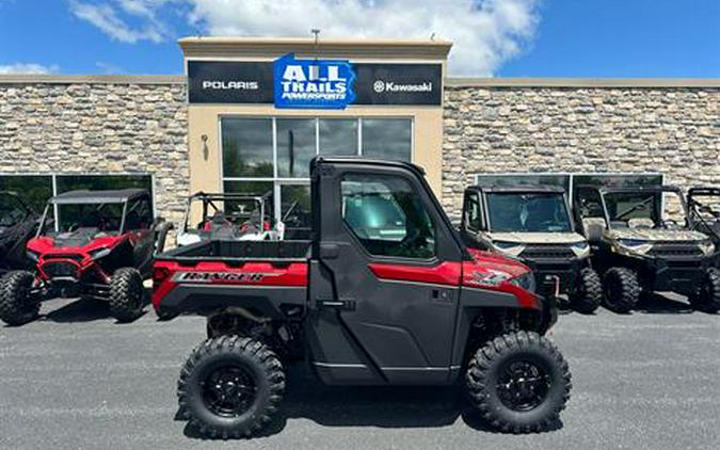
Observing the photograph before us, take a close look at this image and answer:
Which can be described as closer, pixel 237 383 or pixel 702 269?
pixel 237 383

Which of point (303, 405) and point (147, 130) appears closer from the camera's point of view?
point (303, 405)

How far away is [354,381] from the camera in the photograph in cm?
346

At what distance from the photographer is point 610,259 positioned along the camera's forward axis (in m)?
7.82

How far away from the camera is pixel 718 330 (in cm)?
628

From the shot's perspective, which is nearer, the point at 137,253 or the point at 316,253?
the point at 316,253

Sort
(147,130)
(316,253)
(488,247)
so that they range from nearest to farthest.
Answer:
(316,253)
(488,247)
(147,130)

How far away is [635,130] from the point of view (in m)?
11.2

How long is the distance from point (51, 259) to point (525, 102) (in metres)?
10.6

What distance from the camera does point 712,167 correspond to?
11375 mm

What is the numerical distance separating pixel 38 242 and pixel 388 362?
21.1 feet

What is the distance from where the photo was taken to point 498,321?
12.3ft

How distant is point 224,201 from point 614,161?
976 cm

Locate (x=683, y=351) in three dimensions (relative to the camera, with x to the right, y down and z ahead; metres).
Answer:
(4.00, 1.56, 5.40)

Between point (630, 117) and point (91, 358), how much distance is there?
496 inches

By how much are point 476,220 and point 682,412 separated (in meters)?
4.61

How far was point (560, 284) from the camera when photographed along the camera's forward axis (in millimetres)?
6871

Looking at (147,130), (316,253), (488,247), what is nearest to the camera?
(316,253)

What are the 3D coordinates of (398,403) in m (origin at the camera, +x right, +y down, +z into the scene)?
(0.35, 1.63, 3.98)

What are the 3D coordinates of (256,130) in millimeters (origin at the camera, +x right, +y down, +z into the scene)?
(-2600, -2372, 10969)

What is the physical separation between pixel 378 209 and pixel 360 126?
24.9ft

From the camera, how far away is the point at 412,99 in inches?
429

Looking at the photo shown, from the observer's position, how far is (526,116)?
441 inches
